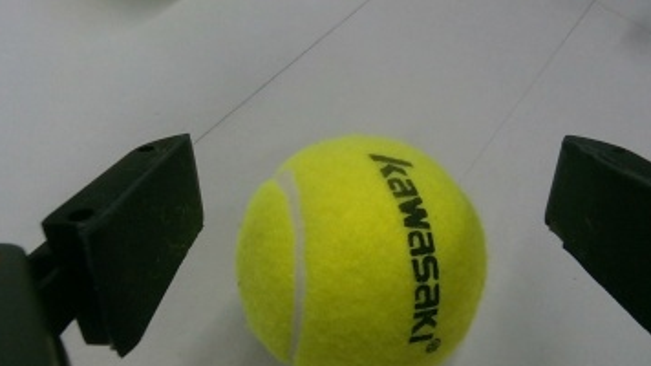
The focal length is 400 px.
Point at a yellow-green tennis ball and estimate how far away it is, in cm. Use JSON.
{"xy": [361, 253], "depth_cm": 8.2}
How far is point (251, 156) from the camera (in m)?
0.159
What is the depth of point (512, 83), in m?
0.192
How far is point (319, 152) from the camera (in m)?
0.097
